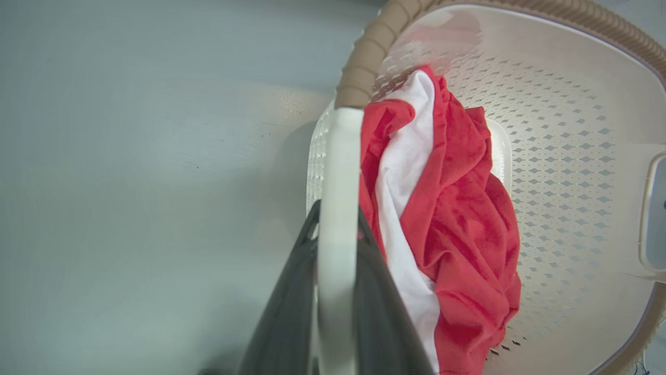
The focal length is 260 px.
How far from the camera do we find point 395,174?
0.475ft

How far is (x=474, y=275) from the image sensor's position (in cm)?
14.2

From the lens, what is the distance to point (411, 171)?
148 mm

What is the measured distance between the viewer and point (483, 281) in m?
0.143
